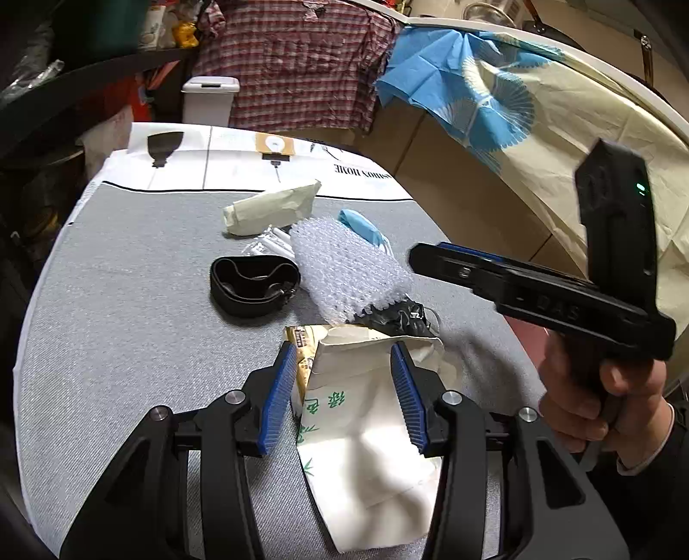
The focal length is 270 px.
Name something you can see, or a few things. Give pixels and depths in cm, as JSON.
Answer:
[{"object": "white paper bag", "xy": [366, 448], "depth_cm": 13.3}]

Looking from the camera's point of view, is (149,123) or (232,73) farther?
(232,73)

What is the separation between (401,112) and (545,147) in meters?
0.634

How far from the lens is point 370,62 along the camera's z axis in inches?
31.41

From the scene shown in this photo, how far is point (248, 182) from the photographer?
291mm

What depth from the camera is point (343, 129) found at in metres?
1.106

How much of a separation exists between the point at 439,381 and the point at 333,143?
1.296 m

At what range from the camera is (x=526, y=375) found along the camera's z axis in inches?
8.50

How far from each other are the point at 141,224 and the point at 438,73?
88.6 centimetres

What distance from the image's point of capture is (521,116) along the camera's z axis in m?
0.419

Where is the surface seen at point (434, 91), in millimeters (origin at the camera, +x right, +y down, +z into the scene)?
(277, -585, 635)

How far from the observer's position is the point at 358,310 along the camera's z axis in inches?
6.39

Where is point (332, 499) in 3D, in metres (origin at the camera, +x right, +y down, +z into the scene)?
(-0.006, 0.116, 0.105)

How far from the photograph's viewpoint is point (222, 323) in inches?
6.48

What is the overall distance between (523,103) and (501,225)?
1.041ft

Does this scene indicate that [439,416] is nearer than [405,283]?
Yes

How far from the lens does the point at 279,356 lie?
0.350ft

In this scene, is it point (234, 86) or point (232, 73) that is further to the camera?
point (232, 73)
